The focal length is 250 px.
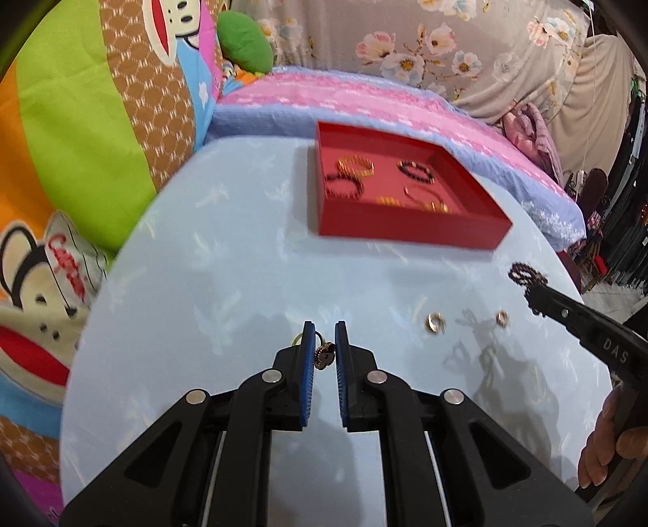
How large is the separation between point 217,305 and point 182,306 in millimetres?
31

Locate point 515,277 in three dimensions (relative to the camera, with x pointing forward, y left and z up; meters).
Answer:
(0.154, -0.151, -0.011)

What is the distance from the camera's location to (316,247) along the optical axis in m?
0.237

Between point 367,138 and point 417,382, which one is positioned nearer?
point 417,382

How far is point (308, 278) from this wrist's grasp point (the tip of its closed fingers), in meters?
0.086

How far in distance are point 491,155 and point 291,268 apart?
650 millimetres

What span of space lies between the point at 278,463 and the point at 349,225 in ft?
0.676

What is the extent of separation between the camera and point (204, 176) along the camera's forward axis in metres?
0.299

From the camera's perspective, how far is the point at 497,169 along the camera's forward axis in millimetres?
488

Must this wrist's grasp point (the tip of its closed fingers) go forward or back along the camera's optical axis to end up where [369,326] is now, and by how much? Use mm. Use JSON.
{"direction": "forward", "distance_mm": 59}

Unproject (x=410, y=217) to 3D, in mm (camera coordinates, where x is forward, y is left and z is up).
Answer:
(231, -84, 44)

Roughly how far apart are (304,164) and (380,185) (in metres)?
0.115

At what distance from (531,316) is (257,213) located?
34.3cm

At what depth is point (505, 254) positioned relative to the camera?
28.0 centimetres

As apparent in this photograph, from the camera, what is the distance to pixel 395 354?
0.176 m

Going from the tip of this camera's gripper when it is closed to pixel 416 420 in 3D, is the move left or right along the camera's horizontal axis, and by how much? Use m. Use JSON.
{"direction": "right", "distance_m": 0.024}

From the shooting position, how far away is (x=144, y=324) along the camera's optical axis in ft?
0.511

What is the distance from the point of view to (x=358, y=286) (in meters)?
0.214

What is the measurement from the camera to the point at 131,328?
15.1 centimetres

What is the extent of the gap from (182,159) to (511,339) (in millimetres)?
492

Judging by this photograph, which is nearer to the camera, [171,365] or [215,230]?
[171,365]

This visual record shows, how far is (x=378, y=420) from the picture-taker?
0.200 feet

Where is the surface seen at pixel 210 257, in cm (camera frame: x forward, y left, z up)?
(21.1, 10.3, 0.5)

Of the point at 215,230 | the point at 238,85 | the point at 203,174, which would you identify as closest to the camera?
the point at 215,230

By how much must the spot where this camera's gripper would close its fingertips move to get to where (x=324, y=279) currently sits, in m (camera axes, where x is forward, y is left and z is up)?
(0.083, 0.000, 0.021)

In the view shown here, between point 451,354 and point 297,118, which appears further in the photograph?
point 297,118

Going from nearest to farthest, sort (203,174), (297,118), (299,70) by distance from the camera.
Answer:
1. (203,174)
2. (297,118)
3. (299,70)
